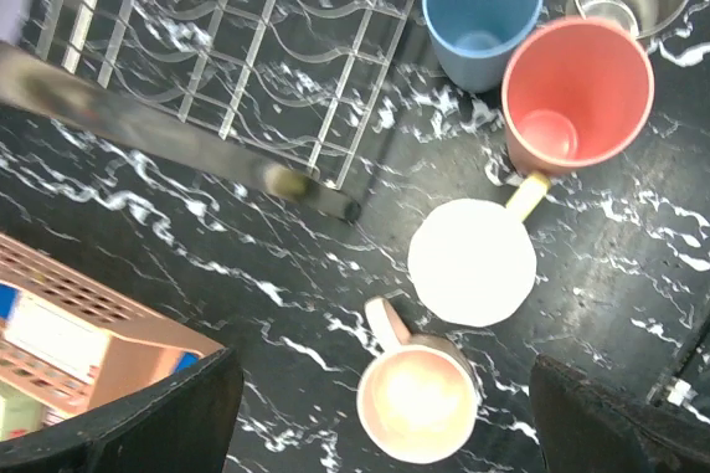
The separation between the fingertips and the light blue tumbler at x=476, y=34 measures 35.4 centimetres.
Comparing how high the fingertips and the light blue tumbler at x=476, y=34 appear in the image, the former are lower.
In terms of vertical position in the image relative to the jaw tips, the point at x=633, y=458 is further down.
